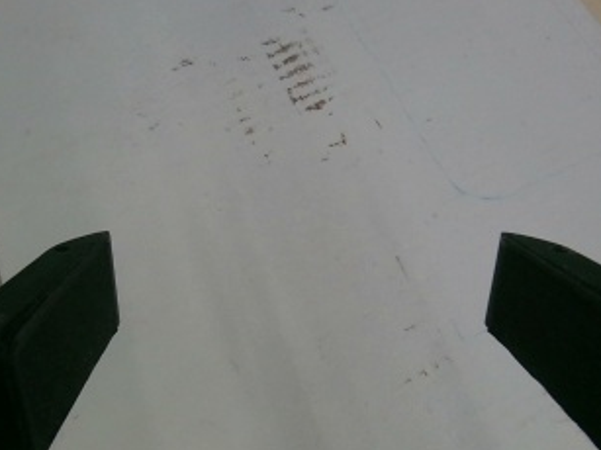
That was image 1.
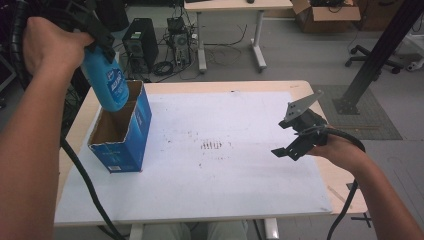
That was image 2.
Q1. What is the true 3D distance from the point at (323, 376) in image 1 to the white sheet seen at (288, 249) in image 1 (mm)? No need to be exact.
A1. 81 mm

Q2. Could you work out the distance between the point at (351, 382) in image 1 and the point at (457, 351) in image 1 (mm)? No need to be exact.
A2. 71 mm

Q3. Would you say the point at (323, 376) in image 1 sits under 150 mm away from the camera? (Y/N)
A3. N

